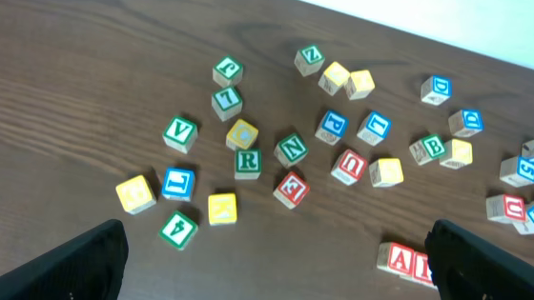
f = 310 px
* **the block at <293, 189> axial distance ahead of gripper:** 225 millimeters
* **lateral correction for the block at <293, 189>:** right
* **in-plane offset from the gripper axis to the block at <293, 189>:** right: 21 millimeters, down: 151 millimeters
